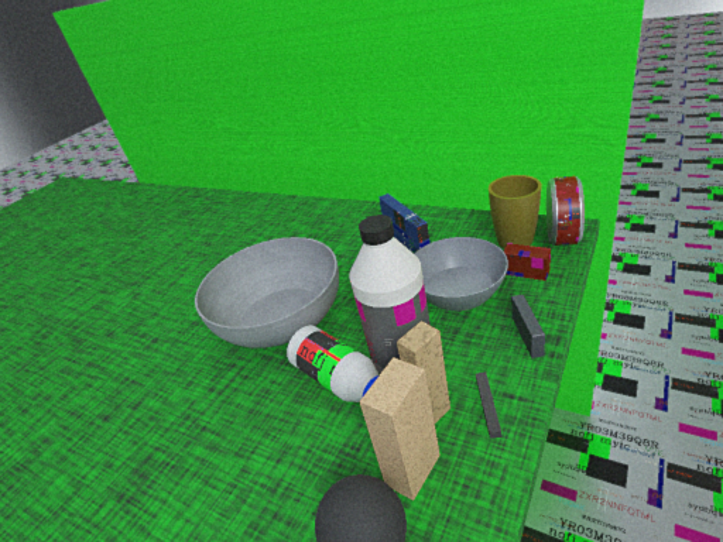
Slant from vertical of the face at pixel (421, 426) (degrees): 0
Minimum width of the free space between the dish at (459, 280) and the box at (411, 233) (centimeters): 1.2
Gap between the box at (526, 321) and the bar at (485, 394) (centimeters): 5.1
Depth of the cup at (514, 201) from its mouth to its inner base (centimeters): 7.9
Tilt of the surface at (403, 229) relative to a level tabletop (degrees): 90
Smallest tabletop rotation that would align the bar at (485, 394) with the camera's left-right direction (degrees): 89
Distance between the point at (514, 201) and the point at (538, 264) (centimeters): 8.2
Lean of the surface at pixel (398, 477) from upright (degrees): 0
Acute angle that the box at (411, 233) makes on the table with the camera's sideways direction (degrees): 65
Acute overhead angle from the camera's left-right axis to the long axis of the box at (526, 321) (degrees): 86
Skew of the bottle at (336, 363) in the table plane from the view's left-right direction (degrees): 45
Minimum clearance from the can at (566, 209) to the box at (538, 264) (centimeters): 2.6
